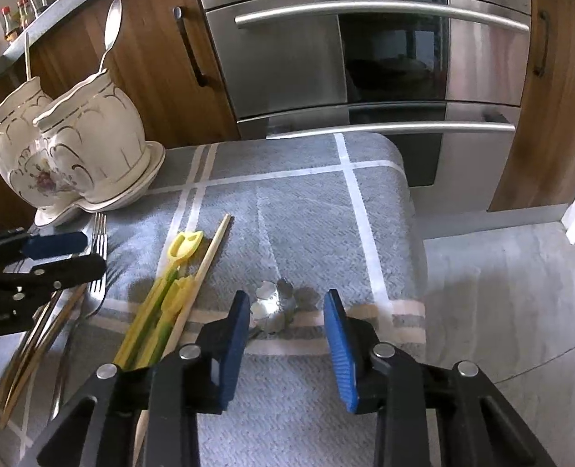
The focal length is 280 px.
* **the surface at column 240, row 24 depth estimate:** 30.9 cm
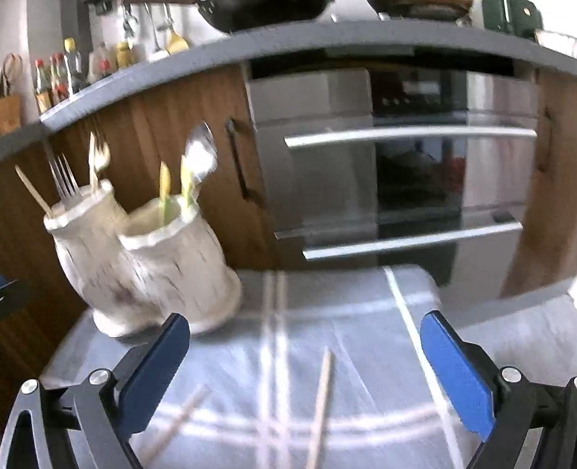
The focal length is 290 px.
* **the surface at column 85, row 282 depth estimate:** 21.9 cm
